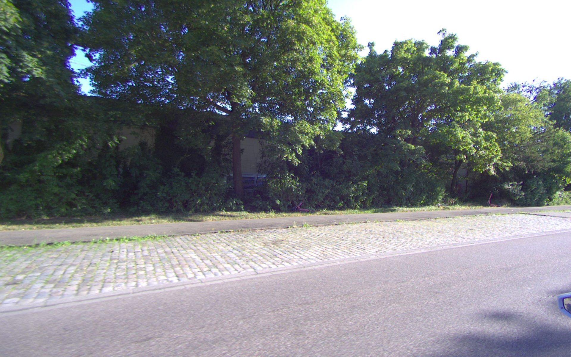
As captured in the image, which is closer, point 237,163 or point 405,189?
point 237,163

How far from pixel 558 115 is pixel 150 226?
50.4 meters

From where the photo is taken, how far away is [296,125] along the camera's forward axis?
12.3 m

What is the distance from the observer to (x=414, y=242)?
8.24 meters

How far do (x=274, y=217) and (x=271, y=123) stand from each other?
3.81 metres

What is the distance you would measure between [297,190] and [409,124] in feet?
40.9

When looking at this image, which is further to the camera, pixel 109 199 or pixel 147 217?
pixel 109 199

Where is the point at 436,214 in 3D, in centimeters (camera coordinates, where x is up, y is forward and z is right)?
(-169, 1554, 787)

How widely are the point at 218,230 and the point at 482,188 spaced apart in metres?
27.8

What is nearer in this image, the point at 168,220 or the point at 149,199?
the point at 168,220

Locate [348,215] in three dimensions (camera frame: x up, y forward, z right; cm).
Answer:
(-157, 1385, 287)

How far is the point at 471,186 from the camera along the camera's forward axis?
28734 millimetres

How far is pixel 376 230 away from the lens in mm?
9816

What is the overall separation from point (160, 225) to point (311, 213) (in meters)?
6.97

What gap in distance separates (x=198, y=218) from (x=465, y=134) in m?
16.3

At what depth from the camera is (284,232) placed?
914cm

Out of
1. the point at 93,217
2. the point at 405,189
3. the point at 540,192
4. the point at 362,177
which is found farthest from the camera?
the point at 540,192

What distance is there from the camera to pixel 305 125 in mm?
12484

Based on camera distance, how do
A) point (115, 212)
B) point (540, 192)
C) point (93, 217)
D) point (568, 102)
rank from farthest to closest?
point (568, 102)
point (540, 192)
point (115, 212)
point (93, 217)

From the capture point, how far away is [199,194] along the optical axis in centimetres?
1352

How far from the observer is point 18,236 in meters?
7.72

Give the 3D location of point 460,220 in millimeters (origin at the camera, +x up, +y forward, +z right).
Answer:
(-1732, 13176, 7761)

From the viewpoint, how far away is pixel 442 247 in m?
7.72
